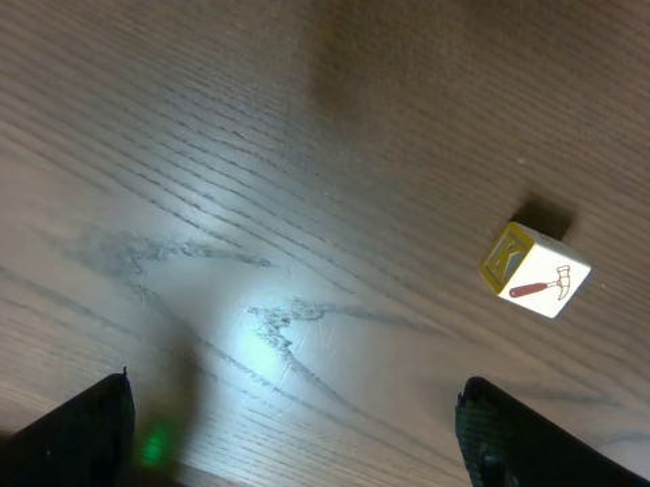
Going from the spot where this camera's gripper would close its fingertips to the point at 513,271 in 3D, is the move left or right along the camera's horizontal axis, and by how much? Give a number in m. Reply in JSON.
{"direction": "right", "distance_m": 0.092}

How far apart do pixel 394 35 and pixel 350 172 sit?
6.3 centimetres

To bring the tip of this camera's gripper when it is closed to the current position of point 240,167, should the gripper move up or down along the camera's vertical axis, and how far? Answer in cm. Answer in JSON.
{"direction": "up", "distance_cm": 7.1}

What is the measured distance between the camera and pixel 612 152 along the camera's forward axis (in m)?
0.214

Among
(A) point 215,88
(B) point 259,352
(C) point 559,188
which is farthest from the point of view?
(B) point 259,352

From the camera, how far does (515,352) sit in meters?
0.256

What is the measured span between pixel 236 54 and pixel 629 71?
17.3 centimetres

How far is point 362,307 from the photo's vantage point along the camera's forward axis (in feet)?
0.797

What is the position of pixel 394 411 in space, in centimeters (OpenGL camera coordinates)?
(4.2, -10.3, -27.1)

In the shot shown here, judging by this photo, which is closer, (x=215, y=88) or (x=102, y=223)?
(x=215, y=88)

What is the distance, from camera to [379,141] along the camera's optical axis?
20.9 centimetres

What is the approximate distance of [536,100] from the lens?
204mm

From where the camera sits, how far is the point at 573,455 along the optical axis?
0.064m

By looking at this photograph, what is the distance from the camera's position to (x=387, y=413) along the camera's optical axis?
27.2 cm

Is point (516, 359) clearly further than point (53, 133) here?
Yes

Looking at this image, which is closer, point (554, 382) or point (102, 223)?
point (102, 223)

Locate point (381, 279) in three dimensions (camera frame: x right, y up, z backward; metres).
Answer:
(0.029, -0.019, -0.237)

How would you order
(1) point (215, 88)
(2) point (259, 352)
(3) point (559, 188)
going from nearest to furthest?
(1) point (215, 88) < (3) point (559, 188) < (2) point (259, 352)

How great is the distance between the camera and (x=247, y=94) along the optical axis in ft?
0.653

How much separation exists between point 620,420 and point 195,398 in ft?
0.851

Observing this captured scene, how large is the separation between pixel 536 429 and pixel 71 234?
22.8 centimetres

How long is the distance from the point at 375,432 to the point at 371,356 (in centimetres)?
5.8

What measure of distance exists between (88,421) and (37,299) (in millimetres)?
204

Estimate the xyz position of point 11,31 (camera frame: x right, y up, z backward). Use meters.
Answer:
(-0.140, 0.095, -0.186)

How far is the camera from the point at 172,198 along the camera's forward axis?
8.53 inches

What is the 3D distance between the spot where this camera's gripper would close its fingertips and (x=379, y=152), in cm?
14.3

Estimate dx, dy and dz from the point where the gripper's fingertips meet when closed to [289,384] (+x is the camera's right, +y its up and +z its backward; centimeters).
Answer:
(-1.5, -5.1, -16.8)
